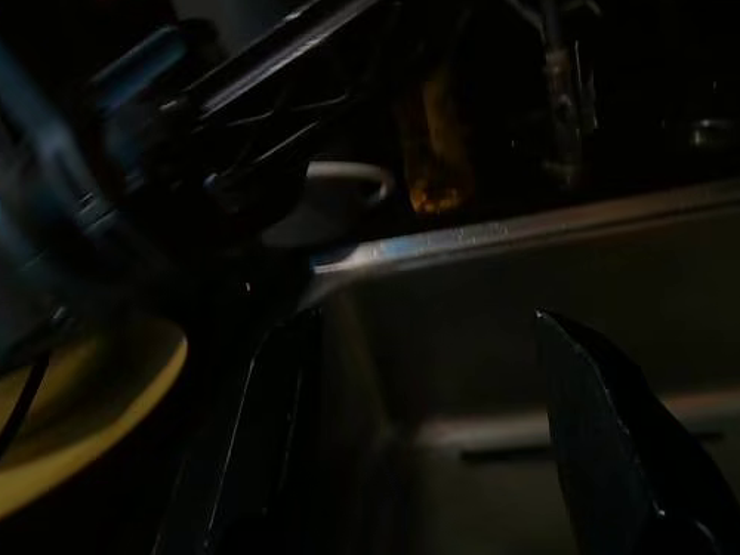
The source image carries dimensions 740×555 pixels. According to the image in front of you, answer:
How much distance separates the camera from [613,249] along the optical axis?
48.5 cm

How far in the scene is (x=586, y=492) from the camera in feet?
0.273

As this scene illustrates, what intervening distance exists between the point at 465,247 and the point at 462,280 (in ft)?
0.094

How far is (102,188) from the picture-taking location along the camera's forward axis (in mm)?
141

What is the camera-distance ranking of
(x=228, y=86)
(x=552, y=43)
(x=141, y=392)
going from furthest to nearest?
(x=552, y=43), (x=141, y=392), (x=228, y=86)

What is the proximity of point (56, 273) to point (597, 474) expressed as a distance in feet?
0.443

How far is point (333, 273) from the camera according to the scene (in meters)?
0.536

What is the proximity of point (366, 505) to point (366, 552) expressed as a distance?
0.040 metres

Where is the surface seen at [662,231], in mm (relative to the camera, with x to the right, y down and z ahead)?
(234, -37, 472)

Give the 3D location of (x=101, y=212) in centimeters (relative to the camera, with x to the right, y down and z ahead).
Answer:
(-6.5, -1.6, 14.4)

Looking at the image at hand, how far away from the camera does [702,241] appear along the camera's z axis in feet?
1.532

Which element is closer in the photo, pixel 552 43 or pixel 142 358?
pixel 142 358

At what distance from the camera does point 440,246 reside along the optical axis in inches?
20.61

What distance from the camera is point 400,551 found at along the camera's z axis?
483 mm

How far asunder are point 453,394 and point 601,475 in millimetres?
488

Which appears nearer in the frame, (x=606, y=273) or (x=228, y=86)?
(x=228, y=86)

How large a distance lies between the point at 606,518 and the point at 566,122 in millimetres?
467

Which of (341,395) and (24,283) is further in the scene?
(341,395)

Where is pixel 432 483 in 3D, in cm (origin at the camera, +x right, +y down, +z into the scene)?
(5.5, 17.9, 53.3)

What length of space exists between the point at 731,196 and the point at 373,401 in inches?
13.49

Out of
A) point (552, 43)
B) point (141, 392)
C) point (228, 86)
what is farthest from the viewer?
point (552, 43)

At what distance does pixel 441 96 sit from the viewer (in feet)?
1.632

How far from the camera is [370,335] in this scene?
535 millimetres
